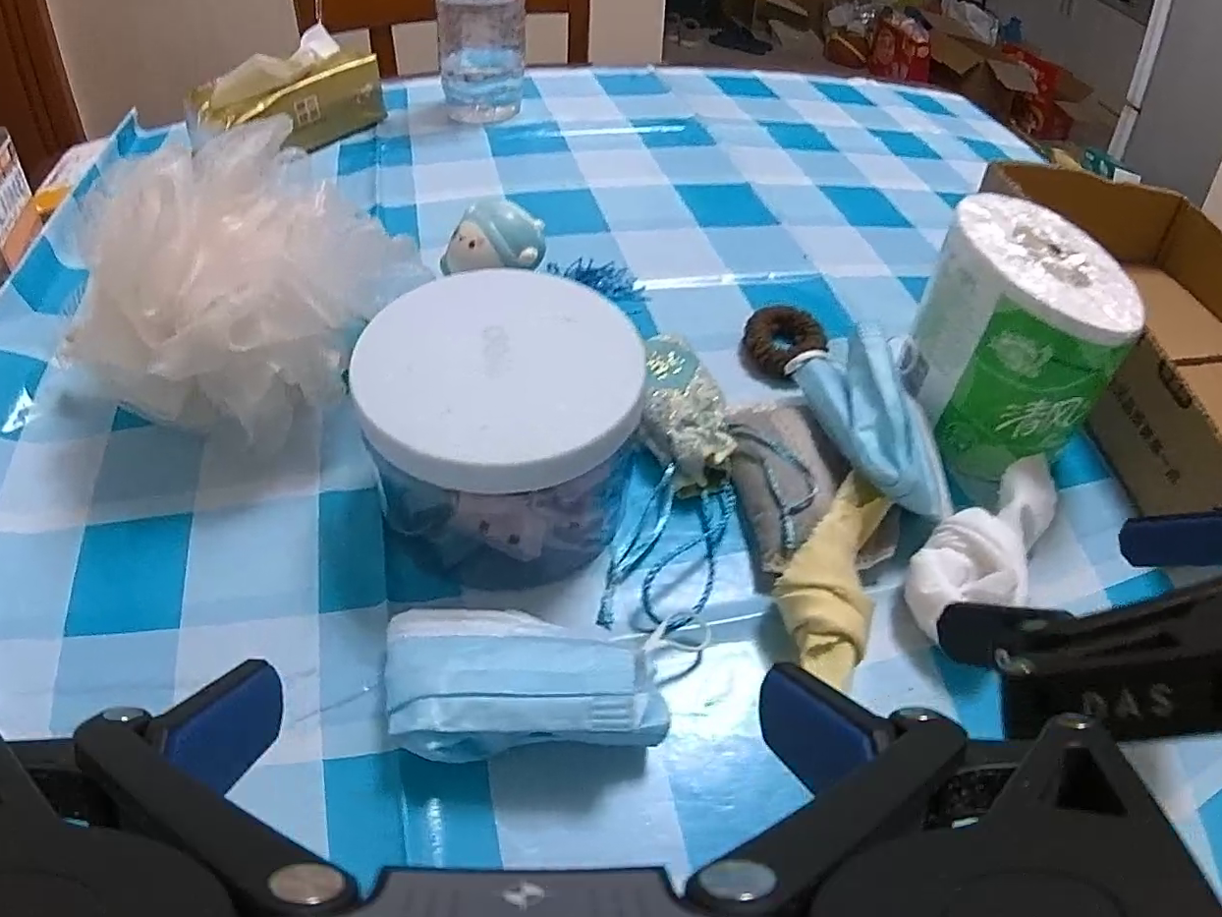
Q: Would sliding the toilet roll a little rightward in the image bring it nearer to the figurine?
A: no
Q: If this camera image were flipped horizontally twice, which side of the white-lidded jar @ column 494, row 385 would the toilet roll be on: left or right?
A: right
